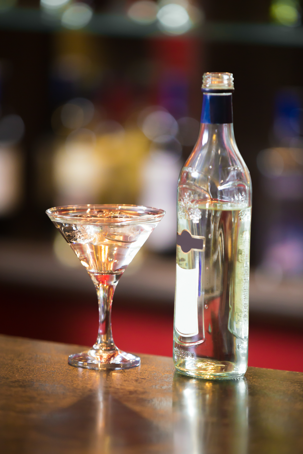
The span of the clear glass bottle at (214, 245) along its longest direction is 259 millimetres.
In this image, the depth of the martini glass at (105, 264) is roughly 802 millimetres.
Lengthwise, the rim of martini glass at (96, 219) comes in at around 107 millimetres.
